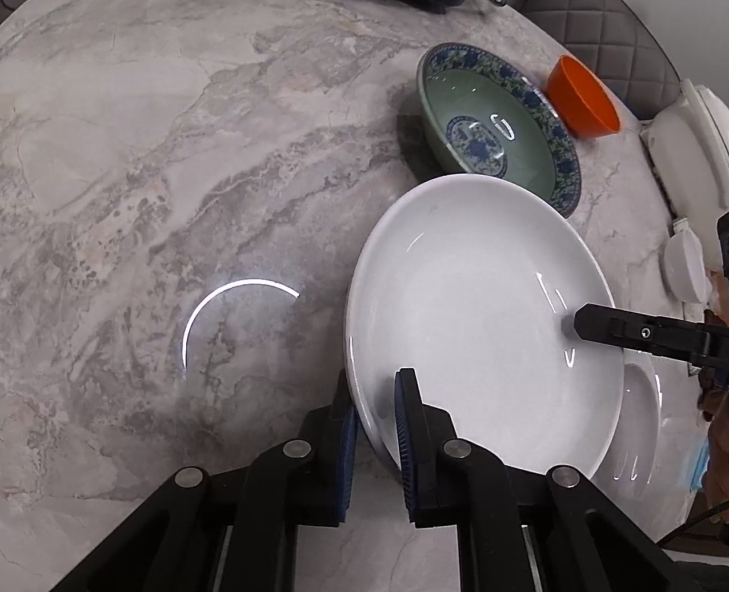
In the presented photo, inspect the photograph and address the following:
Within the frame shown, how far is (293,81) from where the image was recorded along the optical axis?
206 mm

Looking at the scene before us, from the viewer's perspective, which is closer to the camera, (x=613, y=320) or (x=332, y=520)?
(x=332, y=520)

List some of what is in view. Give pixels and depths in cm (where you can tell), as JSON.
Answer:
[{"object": "white appliance", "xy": [700, 135]}, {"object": "empty orange bowl", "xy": [581, 95]}, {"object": "white plate", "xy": [478, 324], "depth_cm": 15.9}, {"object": "marble table", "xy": [130, 181], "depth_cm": 15.8}]

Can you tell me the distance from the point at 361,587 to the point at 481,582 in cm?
17.9

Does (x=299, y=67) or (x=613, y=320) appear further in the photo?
(x=299, y=67)

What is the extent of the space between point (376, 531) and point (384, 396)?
0.350 ft

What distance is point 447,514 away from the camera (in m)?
0.064

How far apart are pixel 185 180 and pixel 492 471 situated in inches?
7.62

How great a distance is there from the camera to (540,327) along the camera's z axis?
16.9 cm

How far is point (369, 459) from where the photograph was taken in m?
0.181

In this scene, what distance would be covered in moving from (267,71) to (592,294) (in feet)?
0.816

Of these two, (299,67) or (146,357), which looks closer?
(146,357)

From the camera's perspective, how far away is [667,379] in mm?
331

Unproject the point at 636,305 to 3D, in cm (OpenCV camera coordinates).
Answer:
(31.1, 1.2, 31.6)

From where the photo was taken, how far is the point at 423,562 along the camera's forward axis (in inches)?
7.00

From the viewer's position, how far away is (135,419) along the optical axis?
0.460 feet

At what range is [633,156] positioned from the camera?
1.352ft

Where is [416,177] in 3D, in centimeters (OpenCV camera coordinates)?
(3.4, -8.0, 22.6)
